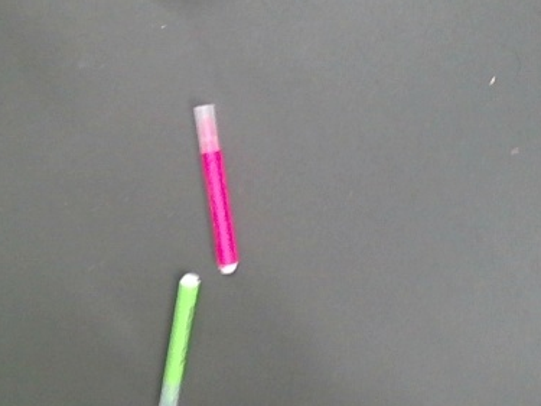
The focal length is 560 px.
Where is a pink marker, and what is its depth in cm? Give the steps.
Pixel: (214, 163)
Opposite edges: (204, 106), (229, 273)
Size in pixels = √((229 - 204)² + (273 - 106)²) = 169 px
Actual size ≈ 13.4 cm
Depth = focal length × actual size / size in pixels = 560 × 13.4 / 169 = 44.4 cm
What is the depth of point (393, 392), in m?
0.47
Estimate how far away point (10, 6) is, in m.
0.43
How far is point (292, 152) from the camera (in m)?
0.43
